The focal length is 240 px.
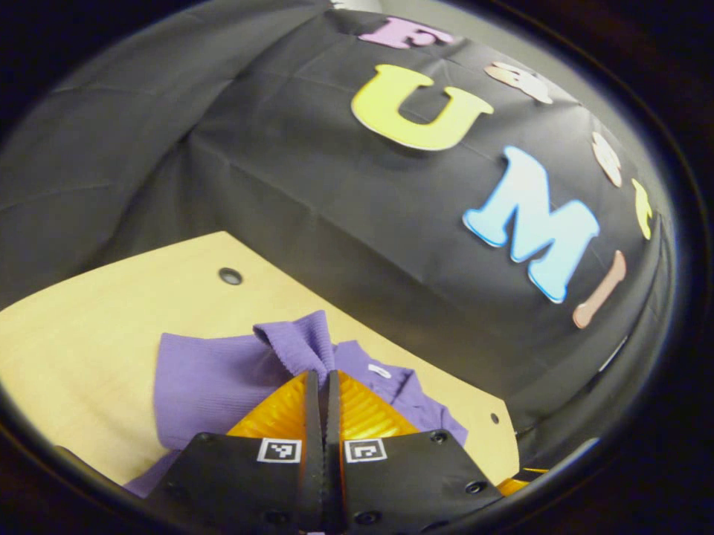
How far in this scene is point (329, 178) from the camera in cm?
56.9

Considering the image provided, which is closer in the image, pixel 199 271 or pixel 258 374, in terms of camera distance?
pixel 258 374

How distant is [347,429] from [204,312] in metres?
0.349

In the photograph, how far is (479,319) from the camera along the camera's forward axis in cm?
57.2

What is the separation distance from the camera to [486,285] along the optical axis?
0.546 m

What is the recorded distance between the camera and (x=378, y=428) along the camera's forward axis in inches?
2.87

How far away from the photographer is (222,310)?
35.3 cm

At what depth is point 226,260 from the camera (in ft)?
1.591

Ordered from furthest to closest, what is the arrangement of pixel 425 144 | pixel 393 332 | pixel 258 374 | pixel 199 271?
1. pixel 393 332
2. pixel 425 144
3. pixel 199 271
4. pixel 258 374

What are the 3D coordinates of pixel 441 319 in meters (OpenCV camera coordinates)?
(0.228, 0.152, 0.593)

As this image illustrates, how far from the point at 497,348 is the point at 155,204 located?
1351 mm

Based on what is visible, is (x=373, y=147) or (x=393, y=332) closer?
(x=373, y=147)

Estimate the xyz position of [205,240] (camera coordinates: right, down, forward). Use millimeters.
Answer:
(-370, -80, 499)

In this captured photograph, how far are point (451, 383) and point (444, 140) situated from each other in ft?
2.473

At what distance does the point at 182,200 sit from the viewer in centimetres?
65.7

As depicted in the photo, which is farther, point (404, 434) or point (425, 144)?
point (425, 144)

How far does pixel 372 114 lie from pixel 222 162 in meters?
0.485

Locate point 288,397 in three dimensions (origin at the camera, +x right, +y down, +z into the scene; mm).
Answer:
(-31, 72, 96)

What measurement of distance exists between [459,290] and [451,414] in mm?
359

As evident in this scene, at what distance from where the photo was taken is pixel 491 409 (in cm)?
54.0

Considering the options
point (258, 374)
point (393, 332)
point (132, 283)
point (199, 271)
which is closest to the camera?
point (258, 374)

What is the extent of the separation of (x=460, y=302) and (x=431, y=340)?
0.482 feet

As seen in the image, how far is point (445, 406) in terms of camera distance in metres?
0.462
